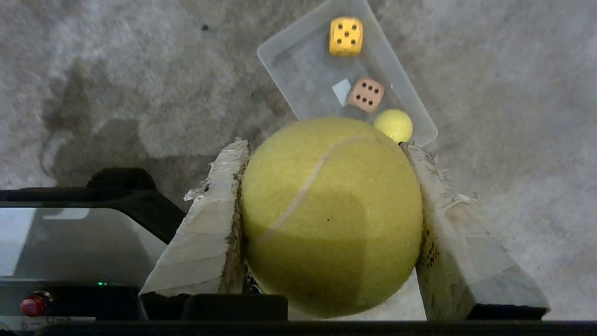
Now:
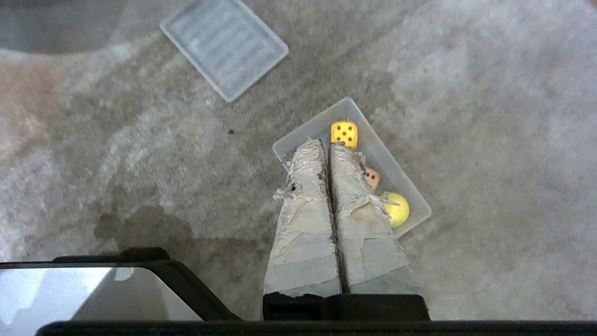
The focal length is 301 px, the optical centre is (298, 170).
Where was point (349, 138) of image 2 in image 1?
[352, 40]
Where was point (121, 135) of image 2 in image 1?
[66, 29]
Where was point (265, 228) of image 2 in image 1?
[252, 146]
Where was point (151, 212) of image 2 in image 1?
[122, 126]
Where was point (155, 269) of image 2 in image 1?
[125, 208]
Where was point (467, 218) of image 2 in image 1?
[472, 138]
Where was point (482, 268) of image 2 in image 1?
[478, 189]
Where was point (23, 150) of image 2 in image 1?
out of view
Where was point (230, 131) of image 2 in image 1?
[204, 27]
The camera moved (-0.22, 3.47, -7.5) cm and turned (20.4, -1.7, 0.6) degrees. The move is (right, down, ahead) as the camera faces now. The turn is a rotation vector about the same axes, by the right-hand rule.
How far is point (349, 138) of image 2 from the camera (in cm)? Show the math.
Same point in image 1: (352, 40)
Lens distortion: small
Corrected for the turn = (352, 40) rotated by (-20.4, 1.7, -0.6) degrees = (356, 154)
Shift in y = 154 - 138 = 16 px
Pixels from centre = 154 - 170 = -16 px
Depth = (focal length * move down - pixels from centre * move ahead) / shift = (301 * 3.47 - (-16) * (-7.5)) / 16 = (1044.47 - 120) / 16 = 924.47 / 16 = 57.8 cm
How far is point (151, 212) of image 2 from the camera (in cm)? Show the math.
Same point in image 1: (122, 126)
Lens distortion: small
Corrected for the turn = (122, 126) rotated by (-20.4, 1.7, -0.6) degrees = (132, 236)
Shift in y = 236 - 212 = 24 px
Pixels from centre = 236 - 170 = 66 px
Depth = (focal length * move down - pixels from centre * move ahead) / shift = (301 * 3.47 - 66 * (-7.5)) / 24 = (1044.47 - (-495)) / 24 = 1539.47 / 24 = 64.1 cm
